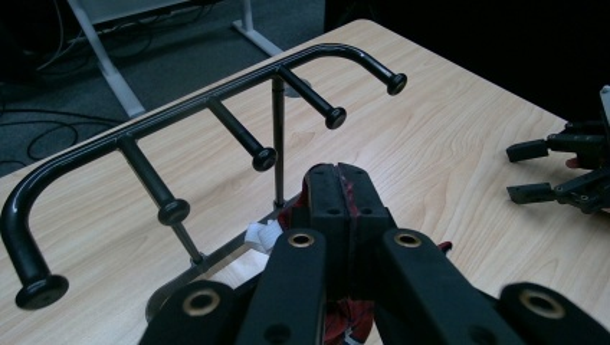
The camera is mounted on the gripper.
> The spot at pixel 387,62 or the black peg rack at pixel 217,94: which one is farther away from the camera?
The spot at pixel 387,62 is the more distant one.
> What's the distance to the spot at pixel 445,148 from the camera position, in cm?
It's about 40.1cm away.
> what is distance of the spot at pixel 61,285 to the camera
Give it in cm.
10.3cm from the camera.
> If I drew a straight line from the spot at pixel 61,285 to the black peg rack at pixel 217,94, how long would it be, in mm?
That's roughly 103mm.
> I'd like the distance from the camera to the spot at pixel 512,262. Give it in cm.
Around 30.9cm.
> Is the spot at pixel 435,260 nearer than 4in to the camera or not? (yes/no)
Yes
